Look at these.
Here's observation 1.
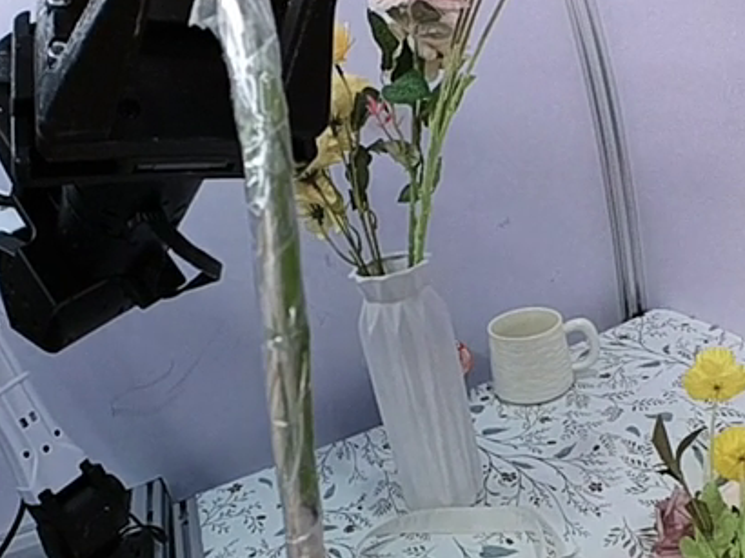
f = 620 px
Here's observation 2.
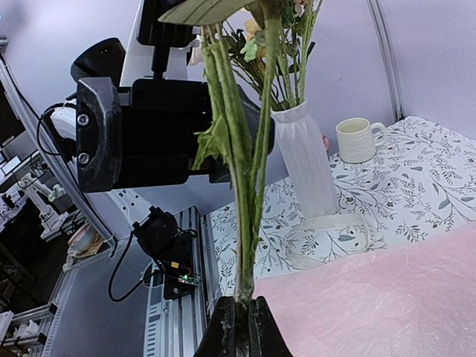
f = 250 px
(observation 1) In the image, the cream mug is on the right.
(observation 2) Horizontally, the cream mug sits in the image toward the right.
